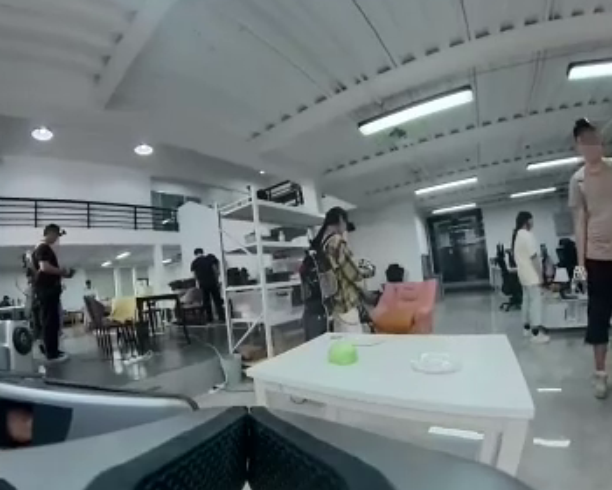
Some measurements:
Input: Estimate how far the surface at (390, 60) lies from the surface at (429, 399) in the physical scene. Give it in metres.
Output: Approx. 2.82 m.
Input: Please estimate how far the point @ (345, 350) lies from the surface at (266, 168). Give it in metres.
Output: Approx. 3.38 m.
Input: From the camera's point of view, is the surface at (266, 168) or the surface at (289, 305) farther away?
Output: The surface at (266, 168).
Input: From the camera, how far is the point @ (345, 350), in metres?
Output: Approx. 0.85 m.
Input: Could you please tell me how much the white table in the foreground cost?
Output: I can't tell from the photo.
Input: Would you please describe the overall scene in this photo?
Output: The photo shows a large, bright indoor workspace with a white ceiling, long light fixtures and a railed upper level. Several people are standing around the room among tables, chairs and shelving. In the foreground is a white table holding a bright green object and a white dish-like item.
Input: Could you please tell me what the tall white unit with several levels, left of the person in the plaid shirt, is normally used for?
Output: It is a shelving rack, normally used for storing and organizing items.
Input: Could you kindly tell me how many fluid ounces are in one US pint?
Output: 16 US fluid ounces.
